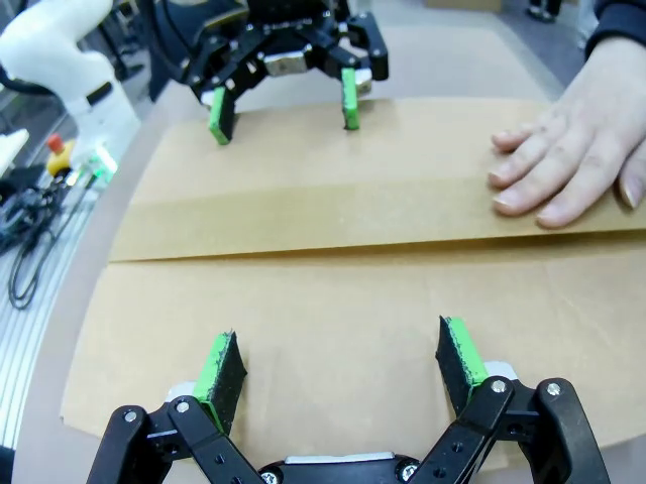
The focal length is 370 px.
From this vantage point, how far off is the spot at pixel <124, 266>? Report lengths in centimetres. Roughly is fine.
19
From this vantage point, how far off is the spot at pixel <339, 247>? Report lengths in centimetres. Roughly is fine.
18
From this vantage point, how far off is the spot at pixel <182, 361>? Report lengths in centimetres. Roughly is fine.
15
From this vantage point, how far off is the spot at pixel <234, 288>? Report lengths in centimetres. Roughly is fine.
18
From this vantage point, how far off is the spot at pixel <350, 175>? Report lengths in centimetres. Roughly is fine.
21
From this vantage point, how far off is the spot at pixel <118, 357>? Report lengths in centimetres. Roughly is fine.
16
